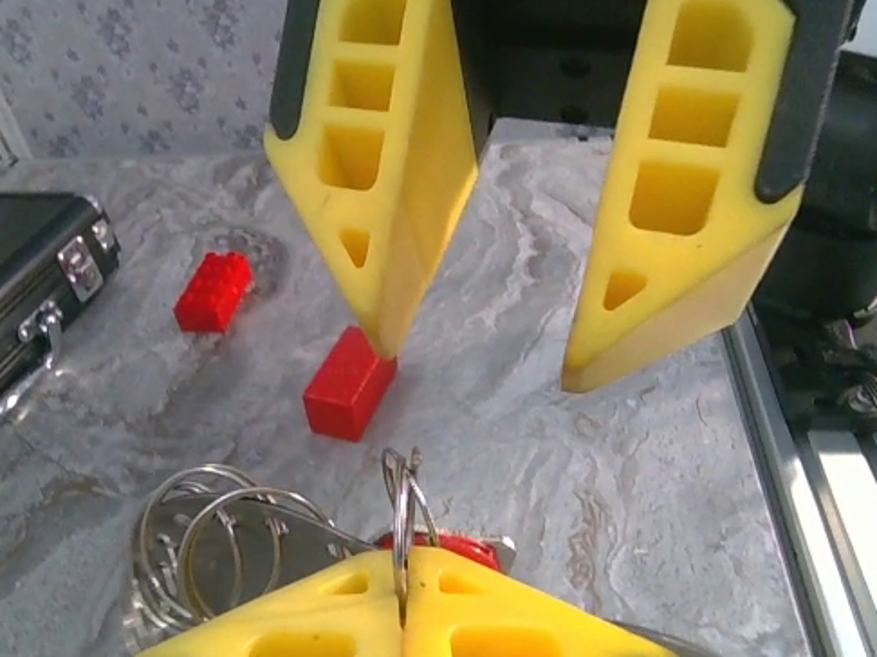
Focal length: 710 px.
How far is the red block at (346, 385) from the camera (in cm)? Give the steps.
True size ~ 3.8 cm
Endpoints: (318, 370), (378, 402)
Apparent size = sqrt((378 - 318)**2 + (402 - 370)**2) = 68 px
Depth = focal length * true size / apparent size = 710 * 3.8 / 68 = 39.7 cm
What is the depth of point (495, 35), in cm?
14.8
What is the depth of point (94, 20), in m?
0.715
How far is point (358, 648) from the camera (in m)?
0.068
